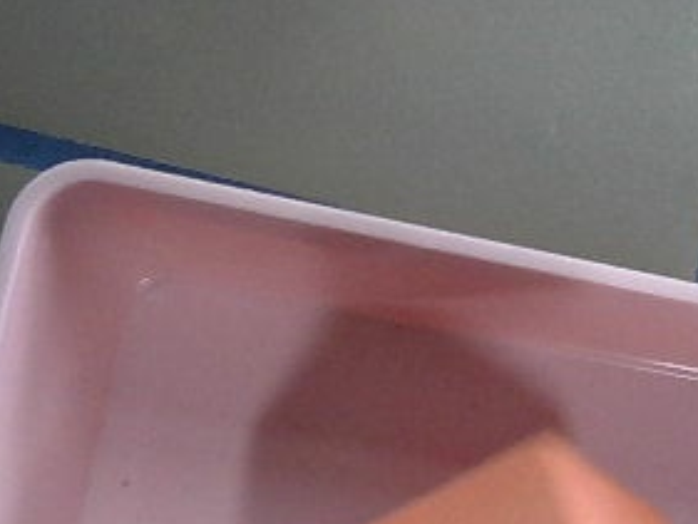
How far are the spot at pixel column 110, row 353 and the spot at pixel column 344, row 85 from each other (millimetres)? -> 98 mm
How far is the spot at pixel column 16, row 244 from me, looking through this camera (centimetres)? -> 22 cm
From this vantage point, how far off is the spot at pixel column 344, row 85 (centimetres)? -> 33 cm
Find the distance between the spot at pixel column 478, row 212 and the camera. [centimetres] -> 33 cm
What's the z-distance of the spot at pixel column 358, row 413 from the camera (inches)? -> 13 in
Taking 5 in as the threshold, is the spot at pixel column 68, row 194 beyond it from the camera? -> yes
